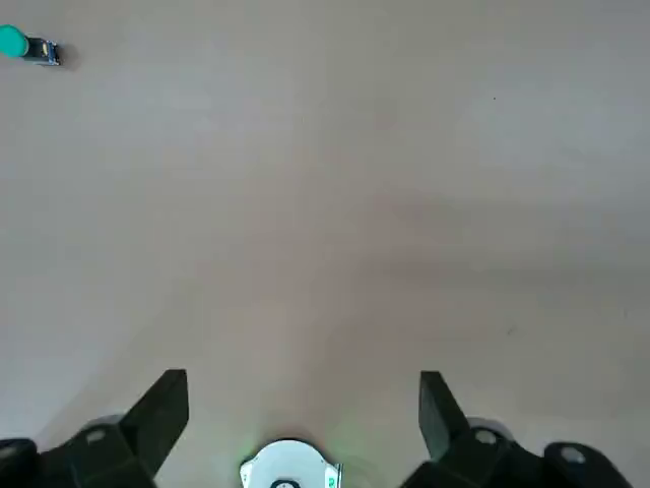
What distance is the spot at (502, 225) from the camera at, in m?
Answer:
0.655 meters
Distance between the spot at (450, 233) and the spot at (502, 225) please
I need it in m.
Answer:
0.087 meters
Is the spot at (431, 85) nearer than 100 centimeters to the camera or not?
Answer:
yes
